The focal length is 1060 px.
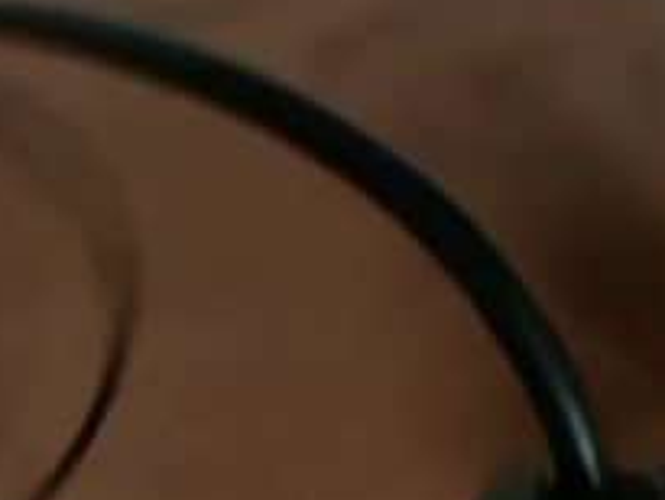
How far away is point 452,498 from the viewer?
476 millimetres

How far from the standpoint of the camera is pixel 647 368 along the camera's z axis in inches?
22.29

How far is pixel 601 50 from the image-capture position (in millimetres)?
647

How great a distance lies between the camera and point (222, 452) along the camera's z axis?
1.423ft

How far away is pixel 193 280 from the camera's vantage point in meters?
0.452

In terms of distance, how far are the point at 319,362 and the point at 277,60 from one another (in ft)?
0.476

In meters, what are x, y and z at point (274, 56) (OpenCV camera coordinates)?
(-0.025, -0.091, 0.513)

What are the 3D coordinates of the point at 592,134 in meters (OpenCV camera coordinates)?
(0.153, -0.068, 0.612)

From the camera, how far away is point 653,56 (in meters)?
0.677

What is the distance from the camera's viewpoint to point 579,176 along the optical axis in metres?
0.594

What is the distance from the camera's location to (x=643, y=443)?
544 millimetres

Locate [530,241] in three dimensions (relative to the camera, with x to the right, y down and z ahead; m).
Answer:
(0.105, -0.004, 0.556)

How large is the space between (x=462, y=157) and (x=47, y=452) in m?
0.247

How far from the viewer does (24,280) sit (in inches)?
16.57

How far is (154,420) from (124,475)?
0.022 meters
